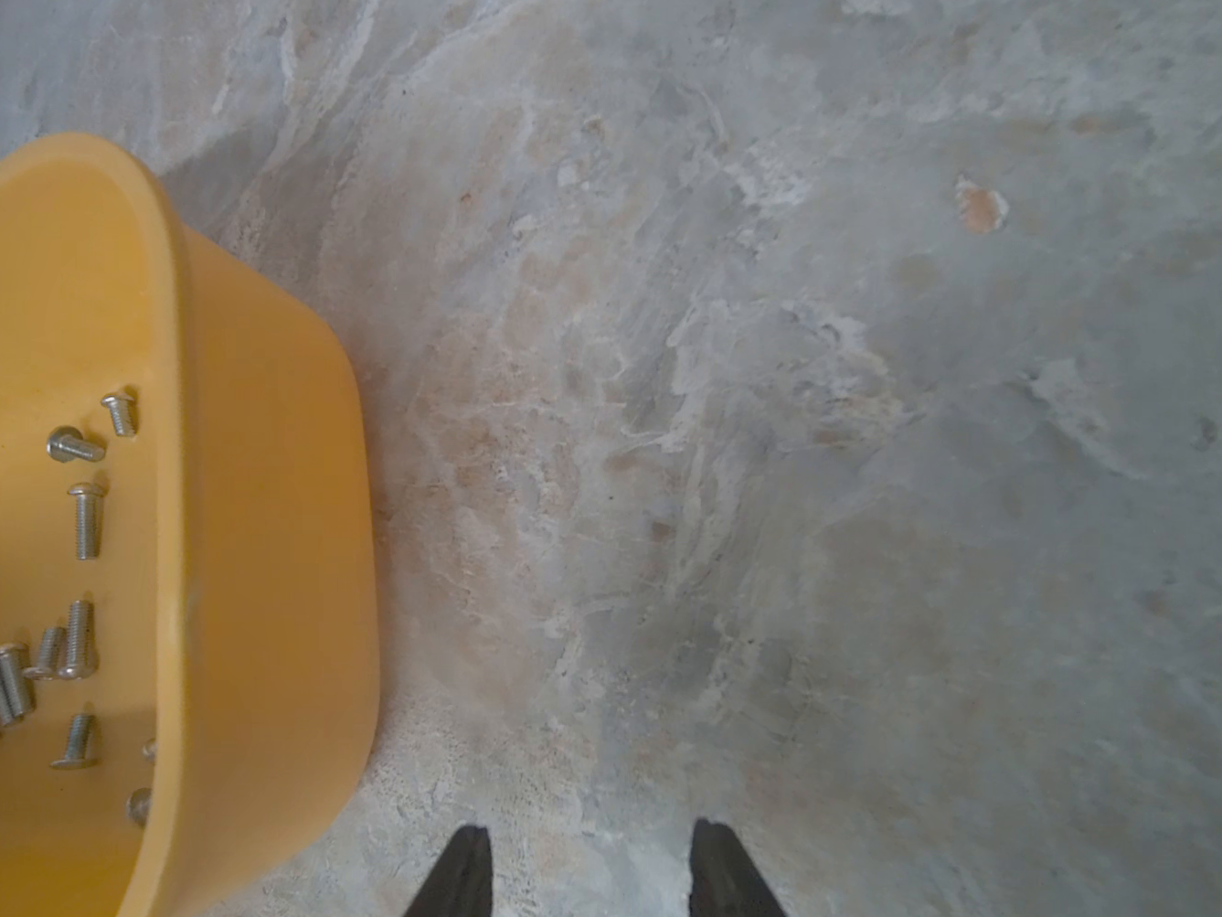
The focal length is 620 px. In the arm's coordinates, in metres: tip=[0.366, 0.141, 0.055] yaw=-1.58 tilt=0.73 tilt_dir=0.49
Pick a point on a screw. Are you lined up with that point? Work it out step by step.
Screw: at (70, 447)
Going straight down, the gripper lands at: (670, 783)
Offset right in the picture: about -0.208 m
Offset up in the picture: about 0.085 m
Picture right, in the arm's axes = (cos(yaw), sin(yaw)) = (cos(-1.58), sin(-1.58)) = (-0.009, -1.000)
Picture up, in the arm's axes = (-sin(yaw), cos(yaw)) = (1.000, -0.009)
Move = offset right * picture right + offset up * picture up = -0.208 * (-0.009, -1.000) + 0.085 * (1.000, -0.009) = (0.087, 0.207) m
New position = tip + move = (0.366, 0.141) + (0.087, 0.207) = (0.453, 0.348) m
Distance to move = sqrt(0.087^2 + 0.207^2) = 0.225 m
Lined up (within 0.02 m)? 0.225 >= 0.02, so no
